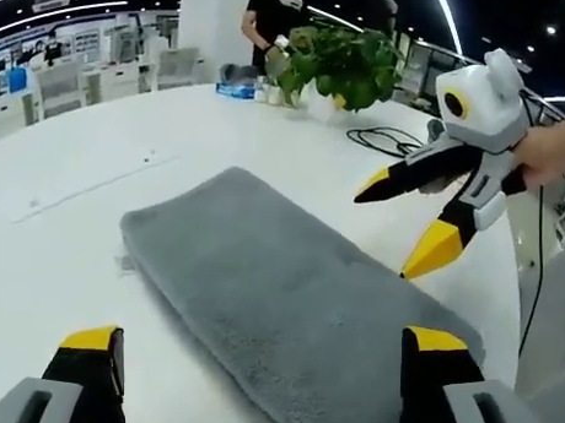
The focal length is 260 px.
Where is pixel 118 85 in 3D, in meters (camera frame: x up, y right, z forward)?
(1.234, -1.576, 1.937)

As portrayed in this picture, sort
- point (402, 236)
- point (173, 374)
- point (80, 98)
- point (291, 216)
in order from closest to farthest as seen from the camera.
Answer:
point (173, 374), point (291, 216), point (402, 236), point (80, 98)

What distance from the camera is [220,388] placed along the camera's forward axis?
146mm

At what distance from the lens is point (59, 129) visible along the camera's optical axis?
49.0cm

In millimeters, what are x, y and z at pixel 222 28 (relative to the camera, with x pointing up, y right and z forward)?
(2139, -676, 2437)

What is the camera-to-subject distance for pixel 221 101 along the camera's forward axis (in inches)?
30.21

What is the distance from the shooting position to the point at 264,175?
0.394m

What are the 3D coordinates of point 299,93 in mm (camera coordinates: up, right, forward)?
(364, 53, 747)

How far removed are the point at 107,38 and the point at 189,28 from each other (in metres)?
1.156

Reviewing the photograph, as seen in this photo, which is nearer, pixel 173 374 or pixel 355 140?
pixel 173 374

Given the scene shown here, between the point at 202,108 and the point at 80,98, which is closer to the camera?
the point at 202,108

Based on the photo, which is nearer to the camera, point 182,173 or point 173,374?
point 173,374

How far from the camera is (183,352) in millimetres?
163

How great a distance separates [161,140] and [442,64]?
21.474 ft

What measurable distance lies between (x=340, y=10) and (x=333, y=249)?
555.2 cm

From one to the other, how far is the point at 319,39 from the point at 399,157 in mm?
376

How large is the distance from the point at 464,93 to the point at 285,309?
22.7cm

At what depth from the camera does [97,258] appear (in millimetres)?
213

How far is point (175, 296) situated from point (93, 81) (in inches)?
106.29

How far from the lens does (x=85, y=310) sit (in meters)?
0.164

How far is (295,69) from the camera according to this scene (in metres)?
0.627

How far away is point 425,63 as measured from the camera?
471.0 centimetres

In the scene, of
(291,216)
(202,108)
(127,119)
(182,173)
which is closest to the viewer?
(291,216)
